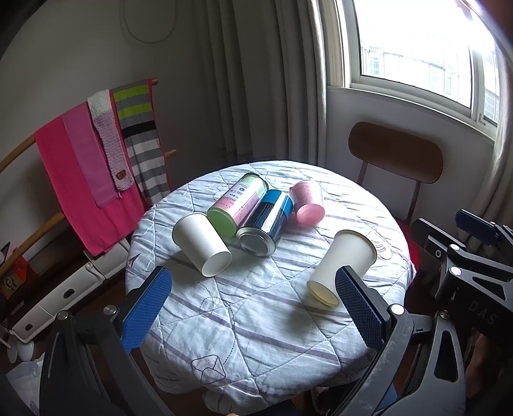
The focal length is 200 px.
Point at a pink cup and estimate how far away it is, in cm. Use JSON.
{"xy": [307, 201], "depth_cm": 33.8}
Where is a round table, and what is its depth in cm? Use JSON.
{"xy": [256, 320], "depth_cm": 22.7}
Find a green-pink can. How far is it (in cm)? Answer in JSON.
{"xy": [239, 200], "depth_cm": 34.8}
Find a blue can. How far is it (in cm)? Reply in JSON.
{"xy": [266, 222], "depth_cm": 29.8}
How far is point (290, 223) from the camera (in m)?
0.370
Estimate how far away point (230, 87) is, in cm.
104.2
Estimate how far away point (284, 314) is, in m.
0.230
